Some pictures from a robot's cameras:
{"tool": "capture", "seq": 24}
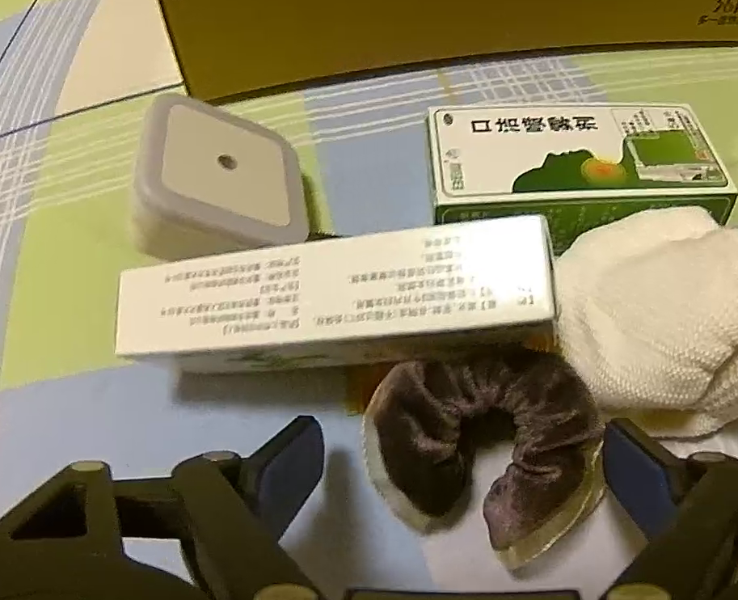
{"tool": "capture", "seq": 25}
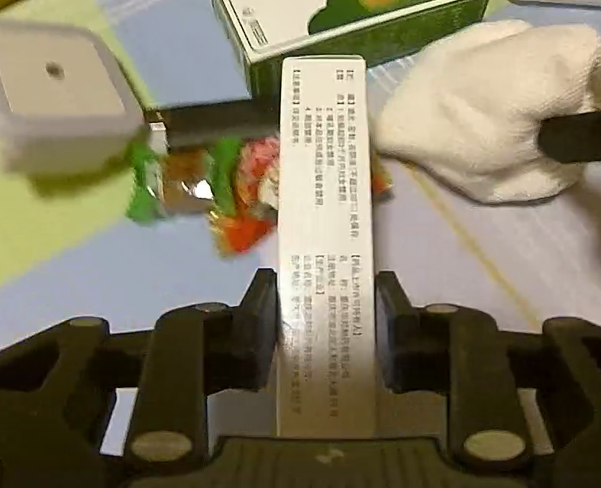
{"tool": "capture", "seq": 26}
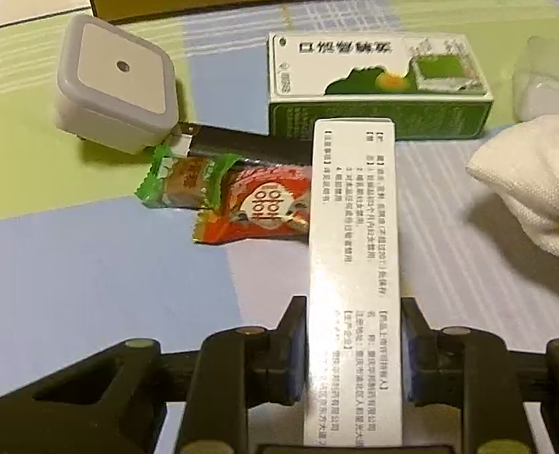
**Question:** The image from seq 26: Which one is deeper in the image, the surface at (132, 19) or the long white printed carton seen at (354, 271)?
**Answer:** I'd go with the surface at (132, 19).

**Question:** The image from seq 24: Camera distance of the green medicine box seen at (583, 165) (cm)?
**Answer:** Looks like 20.2 centimetres.

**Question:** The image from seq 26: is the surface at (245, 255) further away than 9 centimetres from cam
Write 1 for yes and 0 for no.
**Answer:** 1

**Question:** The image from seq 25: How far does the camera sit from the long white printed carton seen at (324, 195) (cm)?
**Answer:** That's 15.1 centimetres.

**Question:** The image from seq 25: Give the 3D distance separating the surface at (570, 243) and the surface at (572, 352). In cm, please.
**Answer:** Close to 14.9 centimetres.

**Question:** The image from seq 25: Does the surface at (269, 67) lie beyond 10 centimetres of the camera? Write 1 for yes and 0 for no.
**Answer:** 1

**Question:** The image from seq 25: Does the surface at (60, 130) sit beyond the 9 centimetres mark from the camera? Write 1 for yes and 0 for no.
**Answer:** 1

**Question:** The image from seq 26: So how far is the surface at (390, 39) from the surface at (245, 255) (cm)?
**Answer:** Estimated: 14.0 centimetres.

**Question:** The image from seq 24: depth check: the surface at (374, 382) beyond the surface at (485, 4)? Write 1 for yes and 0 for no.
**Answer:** 0

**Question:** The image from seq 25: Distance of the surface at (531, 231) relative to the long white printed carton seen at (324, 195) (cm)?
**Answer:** I'd say 10.9 centimetres.

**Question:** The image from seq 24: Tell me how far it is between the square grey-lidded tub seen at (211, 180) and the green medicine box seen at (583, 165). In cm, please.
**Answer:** About 13.0 centimetres apart.

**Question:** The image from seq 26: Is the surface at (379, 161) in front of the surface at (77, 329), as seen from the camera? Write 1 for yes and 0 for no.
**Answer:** 1

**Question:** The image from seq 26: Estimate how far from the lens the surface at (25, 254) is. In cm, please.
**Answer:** Depth: 22.1 centimetres.

